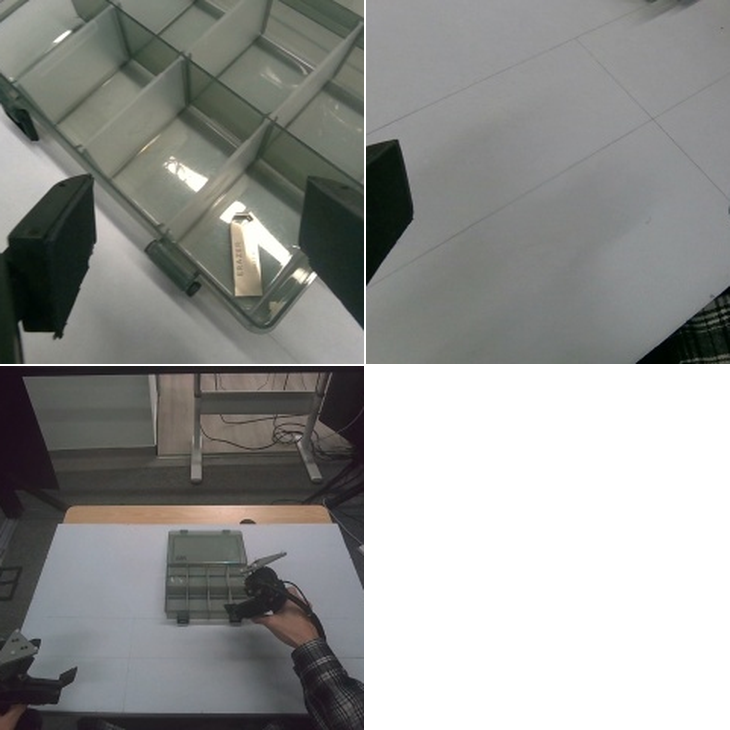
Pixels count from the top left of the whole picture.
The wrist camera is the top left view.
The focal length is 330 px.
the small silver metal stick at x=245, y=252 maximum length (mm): 38
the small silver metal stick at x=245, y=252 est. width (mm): 12
